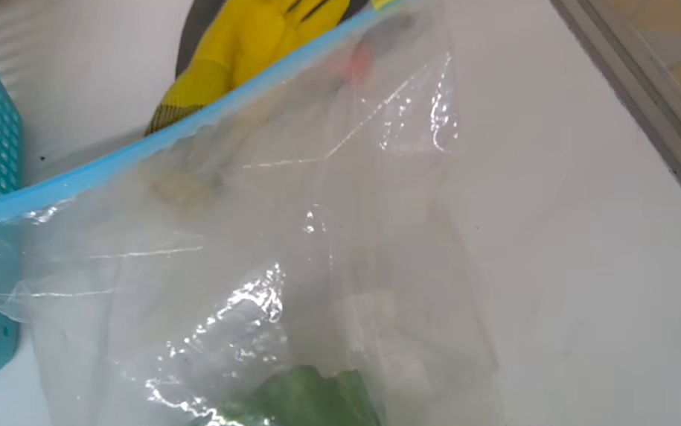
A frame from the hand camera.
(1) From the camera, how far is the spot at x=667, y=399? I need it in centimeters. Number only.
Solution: 29.2
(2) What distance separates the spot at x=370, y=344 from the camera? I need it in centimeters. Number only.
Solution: 30.9
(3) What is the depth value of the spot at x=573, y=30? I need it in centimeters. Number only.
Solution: 40.0
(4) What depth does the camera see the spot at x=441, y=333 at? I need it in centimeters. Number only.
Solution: 30.9
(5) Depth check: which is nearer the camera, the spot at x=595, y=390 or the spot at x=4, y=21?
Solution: spot at x=595, y=390
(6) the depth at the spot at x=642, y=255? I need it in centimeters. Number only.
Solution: 32.2
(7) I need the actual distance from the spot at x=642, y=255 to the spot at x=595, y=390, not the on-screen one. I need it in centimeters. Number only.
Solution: 8.3
